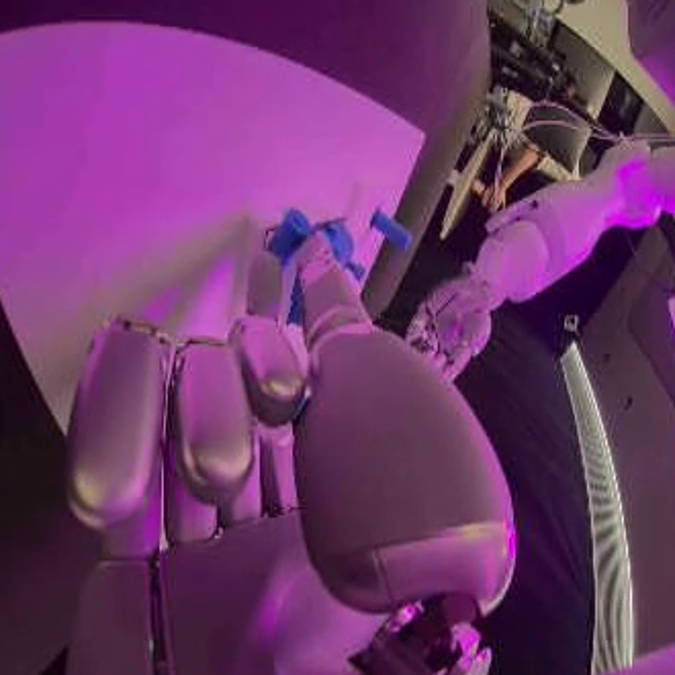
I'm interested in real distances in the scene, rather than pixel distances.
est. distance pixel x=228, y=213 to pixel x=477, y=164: 166.6 centimetres
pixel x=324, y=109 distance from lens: 14.1 centimetres
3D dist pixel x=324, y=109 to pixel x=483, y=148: 161.0 centimetres
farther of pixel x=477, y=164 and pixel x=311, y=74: pixel x=477, y=164
